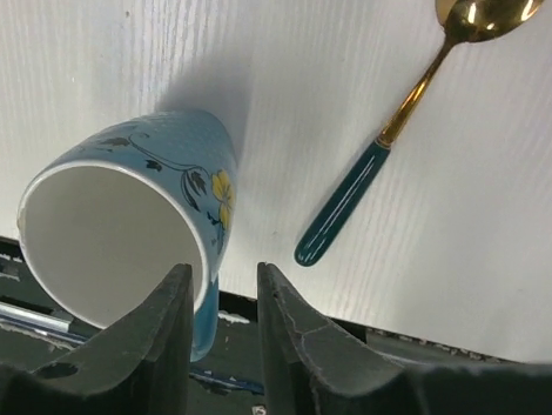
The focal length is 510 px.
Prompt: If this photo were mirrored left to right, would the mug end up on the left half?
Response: no

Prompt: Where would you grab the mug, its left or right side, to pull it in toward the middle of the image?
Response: right

